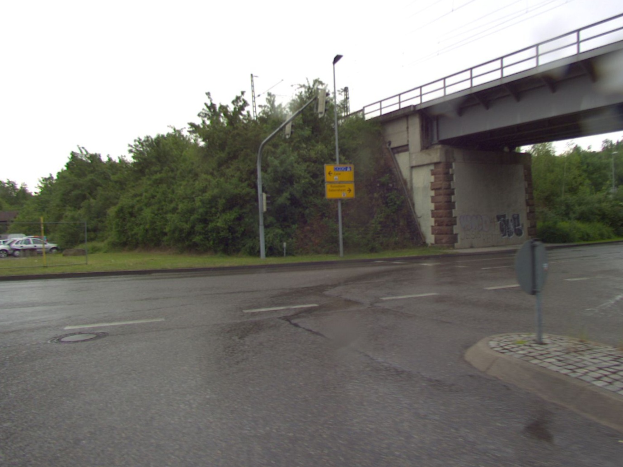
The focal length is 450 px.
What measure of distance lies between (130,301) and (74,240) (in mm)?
28656

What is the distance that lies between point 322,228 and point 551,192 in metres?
24.2

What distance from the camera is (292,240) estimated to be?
83.3 feet

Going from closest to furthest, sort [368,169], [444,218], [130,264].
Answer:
[130,264]
[444,218]
[368,169]

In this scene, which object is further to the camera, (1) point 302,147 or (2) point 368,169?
(2) point 368,169

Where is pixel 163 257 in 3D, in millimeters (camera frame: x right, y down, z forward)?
(-8582, 1377, 26566)

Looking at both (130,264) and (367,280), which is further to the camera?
(130,264)

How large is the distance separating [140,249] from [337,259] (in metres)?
13.2

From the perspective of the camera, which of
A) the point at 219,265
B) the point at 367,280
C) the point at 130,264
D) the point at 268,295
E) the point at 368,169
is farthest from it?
the point at 368,169

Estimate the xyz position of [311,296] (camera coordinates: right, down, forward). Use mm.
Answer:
(15, 1463, 10842)

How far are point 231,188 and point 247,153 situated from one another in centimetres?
366

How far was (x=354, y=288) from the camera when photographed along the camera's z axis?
12.1m

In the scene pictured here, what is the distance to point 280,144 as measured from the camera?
2825 cm

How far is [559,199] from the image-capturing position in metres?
39.2

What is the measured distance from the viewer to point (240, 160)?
25.8 metres

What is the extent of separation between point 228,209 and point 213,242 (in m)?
1.92

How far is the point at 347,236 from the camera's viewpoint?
25.7m

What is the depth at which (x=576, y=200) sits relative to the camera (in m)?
35.8

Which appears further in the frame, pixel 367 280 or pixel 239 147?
pixel 239 147

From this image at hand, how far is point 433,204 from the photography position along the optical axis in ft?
90.1

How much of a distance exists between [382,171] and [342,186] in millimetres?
6901

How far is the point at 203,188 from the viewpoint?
81.5ft

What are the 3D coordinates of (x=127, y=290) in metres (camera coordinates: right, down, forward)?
(-5.44, 1.64, 13.53)
